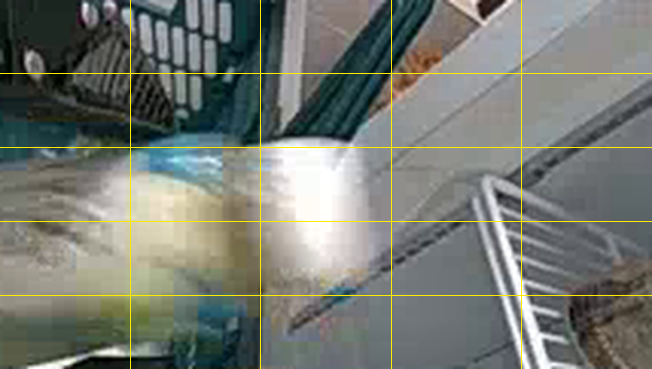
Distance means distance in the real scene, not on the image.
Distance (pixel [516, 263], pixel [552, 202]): 84mm
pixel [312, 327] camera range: 586mm
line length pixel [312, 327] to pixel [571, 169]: 273mm
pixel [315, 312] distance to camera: 551mm
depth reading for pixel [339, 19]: 1291mm
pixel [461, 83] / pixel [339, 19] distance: 961mm
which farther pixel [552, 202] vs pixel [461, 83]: pixel [552, 202]
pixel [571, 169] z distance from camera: 427mm
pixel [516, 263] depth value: 394mm
